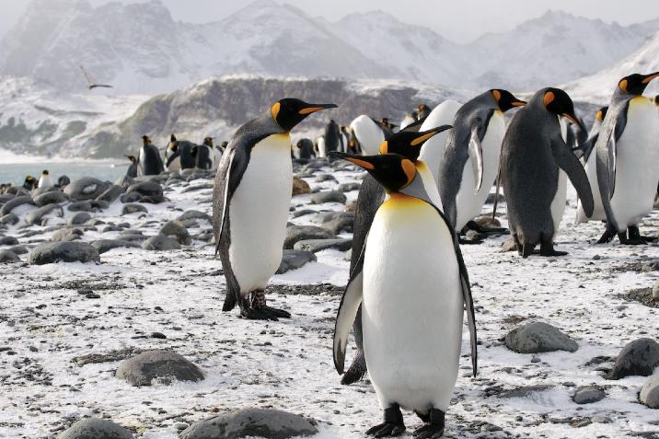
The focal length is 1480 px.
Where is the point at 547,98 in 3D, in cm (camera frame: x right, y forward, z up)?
(185, 1259, 103)

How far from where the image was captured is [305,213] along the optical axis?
19.3 metres

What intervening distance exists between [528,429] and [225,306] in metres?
4.61

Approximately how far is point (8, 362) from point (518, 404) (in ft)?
8.65

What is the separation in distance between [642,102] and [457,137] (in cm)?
191

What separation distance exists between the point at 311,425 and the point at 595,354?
205cm

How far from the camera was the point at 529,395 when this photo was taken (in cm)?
631

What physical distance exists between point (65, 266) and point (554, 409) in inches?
299

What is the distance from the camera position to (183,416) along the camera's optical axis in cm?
599

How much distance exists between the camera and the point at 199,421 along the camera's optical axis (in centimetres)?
562

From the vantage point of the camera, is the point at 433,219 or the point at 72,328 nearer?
the point at 433,219

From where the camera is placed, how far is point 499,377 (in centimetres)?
690

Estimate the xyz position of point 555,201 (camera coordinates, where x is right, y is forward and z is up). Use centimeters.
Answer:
(192, 1258, 16)

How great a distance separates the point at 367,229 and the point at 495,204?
316 inches

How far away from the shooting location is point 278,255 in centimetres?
1018

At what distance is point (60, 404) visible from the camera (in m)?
6.23

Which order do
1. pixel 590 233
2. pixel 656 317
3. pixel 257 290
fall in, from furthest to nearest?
1. pixel 590 233
2. pixel 257 290
3. pixel 656 317

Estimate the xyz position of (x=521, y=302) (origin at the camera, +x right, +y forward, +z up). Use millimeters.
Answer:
(1260, 9726, -544)

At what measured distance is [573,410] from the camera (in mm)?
5910

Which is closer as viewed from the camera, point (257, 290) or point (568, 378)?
point (568, 378)

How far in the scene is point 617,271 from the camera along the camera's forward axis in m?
10.9

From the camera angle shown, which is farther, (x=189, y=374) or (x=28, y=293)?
(x=28, y=293)

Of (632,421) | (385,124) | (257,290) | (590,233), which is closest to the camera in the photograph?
(632,421)
